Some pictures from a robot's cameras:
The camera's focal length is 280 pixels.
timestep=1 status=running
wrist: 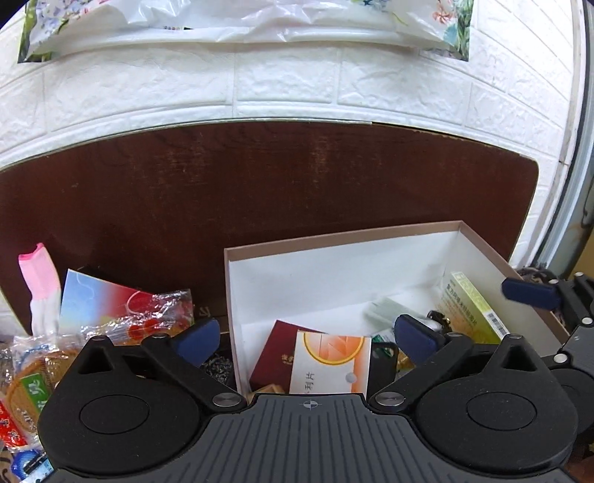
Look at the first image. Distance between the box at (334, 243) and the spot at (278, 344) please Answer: Approx. 12.3 cm
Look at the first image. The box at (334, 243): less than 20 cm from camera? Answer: Nope
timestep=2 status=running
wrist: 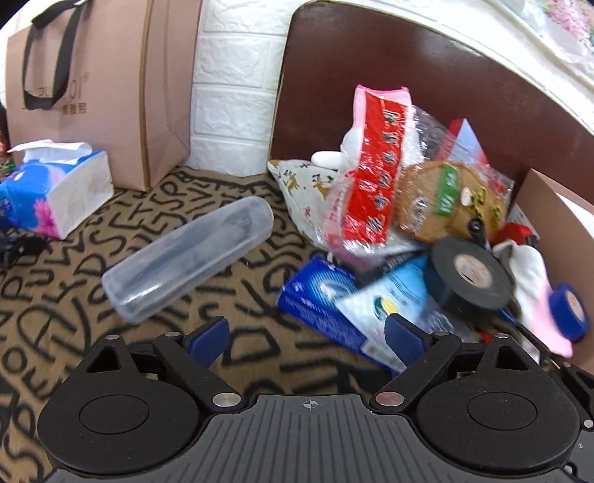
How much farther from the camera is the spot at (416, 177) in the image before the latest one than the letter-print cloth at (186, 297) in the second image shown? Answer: 9.8 cm
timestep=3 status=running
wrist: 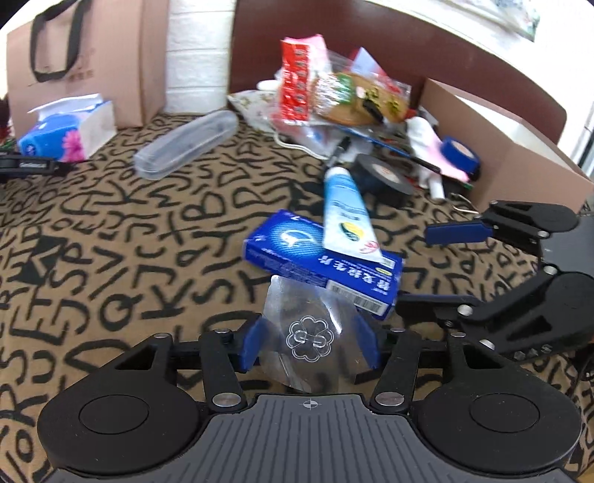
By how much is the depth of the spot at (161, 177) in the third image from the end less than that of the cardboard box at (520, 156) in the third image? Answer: 4.1 cm
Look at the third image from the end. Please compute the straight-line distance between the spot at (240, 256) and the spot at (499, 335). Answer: Approx. 29.6 cm
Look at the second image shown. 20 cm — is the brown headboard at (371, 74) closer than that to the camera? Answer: Nope
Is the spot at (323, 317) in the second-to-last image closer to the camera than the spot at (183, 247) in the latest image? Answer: Yep
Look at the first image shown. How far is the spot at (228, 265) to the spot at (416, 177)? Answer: Approx. 22.6 cm
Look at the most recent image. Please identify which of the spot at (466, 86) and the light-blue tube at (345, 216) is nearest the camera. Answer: The light-blue tube at (345, 216)
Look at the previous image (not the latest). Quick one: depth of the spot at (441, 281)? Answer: Approx. 18.2 cm
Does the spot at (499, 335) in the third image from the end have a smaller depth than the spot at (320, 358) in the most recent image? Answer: Nope
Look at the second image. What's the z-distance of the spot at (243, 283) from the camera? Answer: Approx. 21.4 cm
